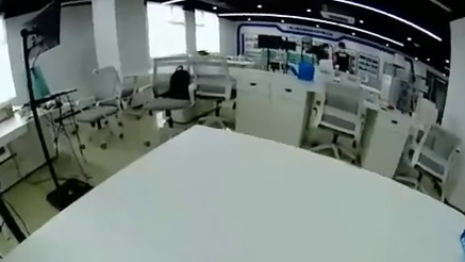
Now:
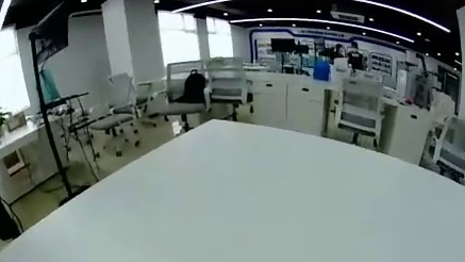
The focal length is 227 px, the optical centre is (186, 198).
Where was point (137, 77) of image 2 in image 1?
[124, 69]
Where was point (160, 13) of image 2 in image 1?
[149, 5]
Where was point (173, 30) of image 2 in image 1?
[162, 22]
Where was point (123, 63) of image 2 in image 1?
[110, 55]
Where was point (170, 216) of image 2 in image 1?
[161, 221]
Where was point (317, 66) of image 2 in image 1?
[302, 67]
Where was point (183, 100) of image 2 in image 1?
[168, 95]
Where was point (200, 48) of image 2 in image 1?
[187, 40]
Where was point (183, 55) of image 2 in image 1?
[169, 47]
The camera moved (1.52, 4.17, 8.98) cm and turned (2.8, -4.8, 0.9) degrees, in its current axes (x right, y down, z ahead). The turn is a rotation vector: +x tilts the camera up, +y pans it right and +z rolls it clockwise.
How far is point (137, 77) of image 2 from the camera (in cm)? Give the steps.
Same point in image 1: (124, 69)
Lens distortion: too large to triangulate
Depth by eye ~ 356.9 cm
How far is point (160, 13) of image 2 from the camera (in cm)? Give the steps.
Same point in image 1: (149, 5)
Lens distortion: too large to triangulate
Depth by eye ~ 396.6 cm
